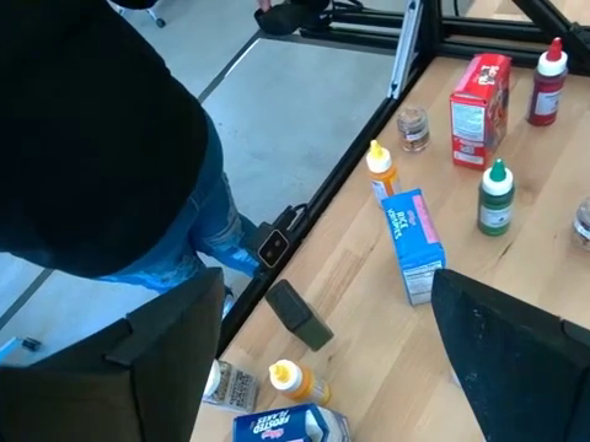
If the end effector wanted to touch the red box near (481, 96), how should it shift along each of its own axes? A rough figure will do. Reply in plain English.
I'd say 189 mm to the right, 29 mm up and 349 mm forward.
The green lid closer than 640 mm to the fingertips? (yes/no)
Yes.
